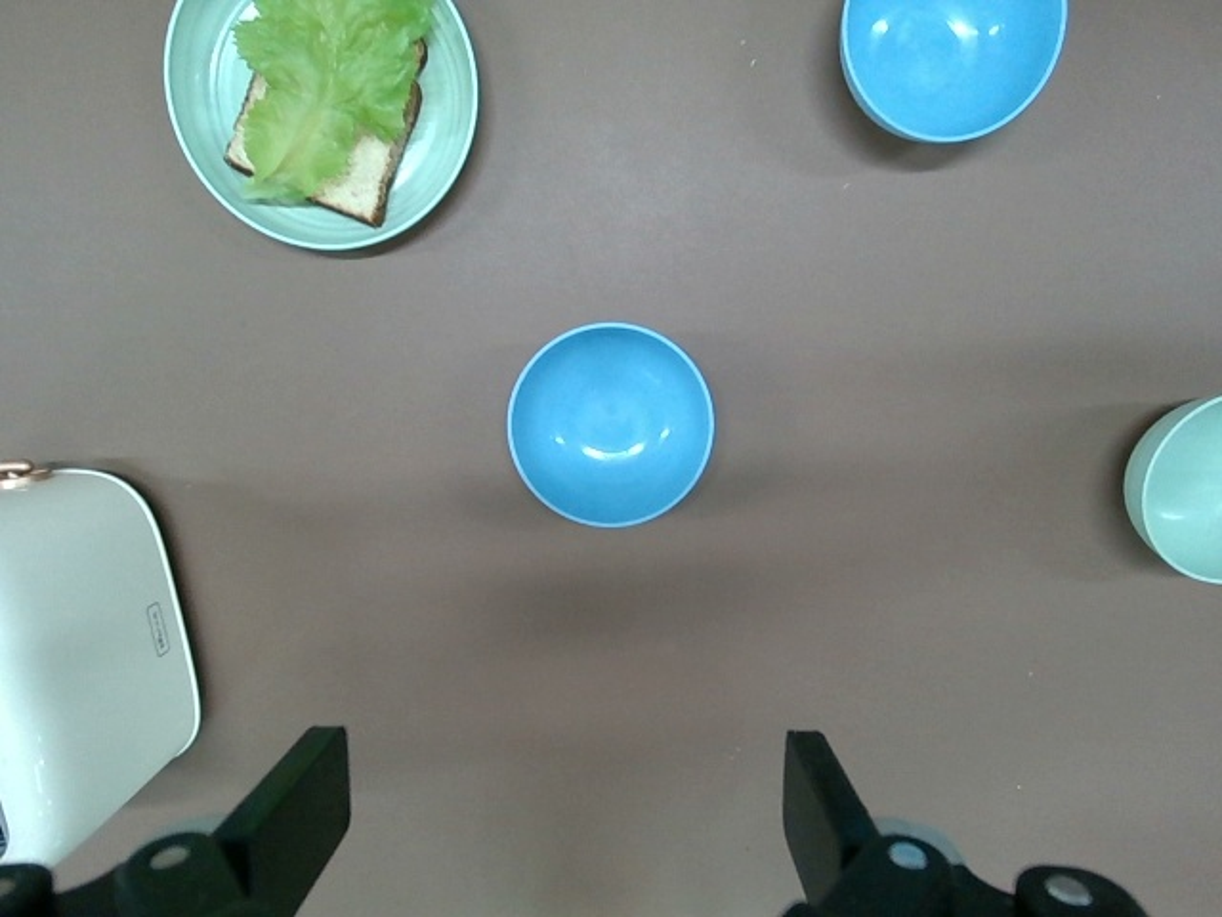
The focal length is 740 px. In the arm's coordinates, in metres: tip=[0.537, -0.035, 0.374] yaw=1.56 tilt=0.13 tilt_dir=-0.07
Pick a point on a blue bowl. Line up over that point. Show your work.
Blue bowl: pixel (608, 405)
Going straight down, the gripper lands at: (605, 443)
Offset right in the picture ≈ 0.002 m
Offset up in the picture ≈ 0.026 m
Picture right, in the arm's axes = (cos(yaw), sin(yaw)) = (cos(1.56), sin(1.56)) = (0.011, 1.000)
Picture up, in the arm's axes = (-sin(yaw), cos(yaw)) = (-1.000, 0.011)
Move = offset right × picture right + offset up × picture up = 0.002 × (0.011, 1.000) + 0.026 × (-1.000, 0.011) = (-0.026, 0.002) m
Goal = tip + move = (0.537, -0.035) + (-0.026, 0.002) = (0.511, -0.033) m
Distance to move = √((-0.026)² + 0.002²) = 0.026 m
Already lined up (within 0.02 m)? 0.026 ≥ 0.02, so no
